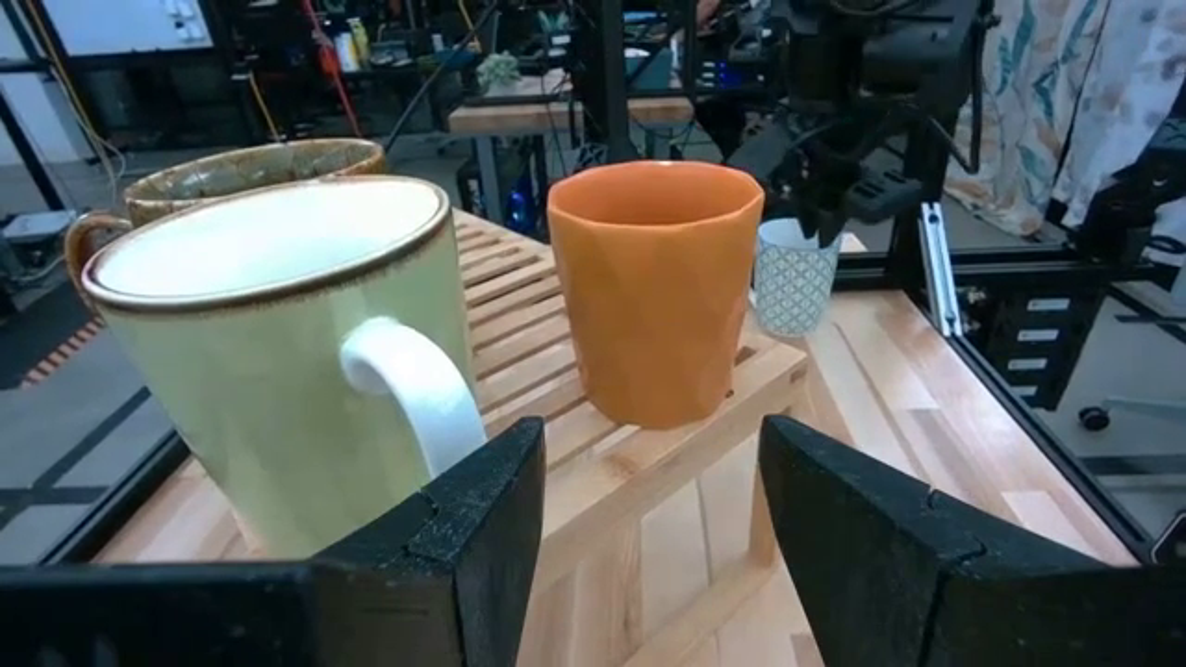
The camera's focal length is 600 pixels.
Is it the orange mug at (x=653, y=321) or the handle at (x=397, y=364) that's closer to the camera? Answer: The handle
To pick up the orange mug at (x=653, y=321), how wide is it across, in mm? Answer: Roughly 74 mm
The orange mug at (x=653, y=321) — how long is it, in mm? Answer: Roughly 120 mm
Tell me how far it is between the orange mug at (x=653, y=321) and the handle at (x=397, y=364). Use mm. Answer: Roughly 121 mm
